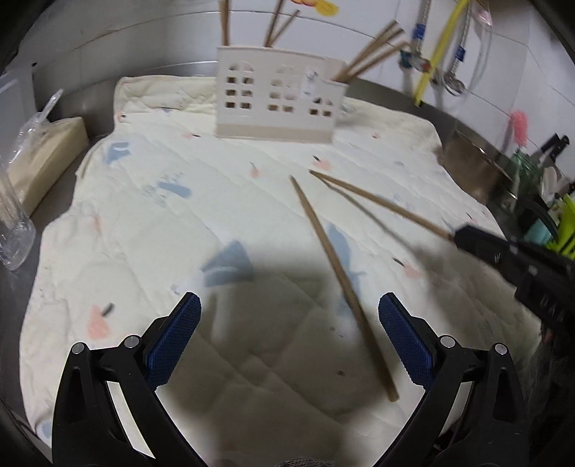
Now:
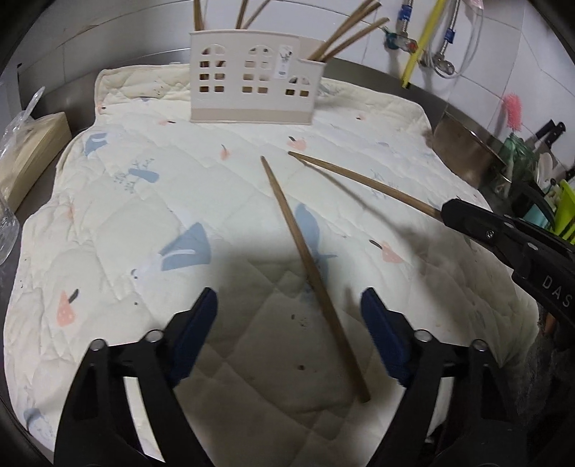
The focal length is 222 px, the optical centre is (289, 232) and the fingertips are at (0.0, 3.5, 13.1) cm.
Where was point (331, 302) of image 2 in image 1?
[364, 315]
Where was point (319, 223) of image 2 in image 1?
[349, 243]
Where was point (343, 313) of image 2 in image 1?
[374, 324]
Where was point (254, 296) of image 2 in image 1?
[296, 311]
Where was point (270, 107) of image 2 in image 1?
[294, 126]
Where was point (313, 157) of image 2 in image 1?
[337, 178]
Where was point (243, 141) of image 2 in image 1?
[270, 160]
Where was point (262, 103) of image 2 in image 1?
[286, 121]
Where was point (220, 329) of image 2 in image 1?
[267, 341]
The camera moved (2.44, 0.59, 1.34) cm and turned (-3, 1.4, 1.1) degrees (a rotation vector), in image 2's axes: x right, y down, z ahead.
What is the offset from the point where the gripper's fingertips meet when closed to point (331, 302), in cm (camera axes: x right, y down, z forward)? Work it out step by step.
Same point in image 1: (364, 315)
Lens distortion: too large to triangulate
Depth ~ 13.9 cm
Right of the camera ~ 2.8 cm
Down from the camera ~ 4.7 cm
From the fingertips = (right, down, depth) - fingertips = (2.8, 4.7, 13.9) - (0.0, 3.5, 13.1) = (2.8, 1.2, 0.8) cm
Between the fingers? maybe
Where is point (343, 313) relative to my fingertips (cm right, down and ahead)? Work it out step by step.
Same point in image 1: (374, 324)
Lens distortion: too large to triangulate
Depth ~ 13.5 cm
Right of the camera ~ 3.5 cm
Down from the camera ~ 5.3 cm
From the fingertips = (right, down, depth) - fingertips = (3.5, 5.3, 13.5) - (0.0, 3.5, 13.1) = (3.5, 1.8, 0.4) cm
Between the fingers? no
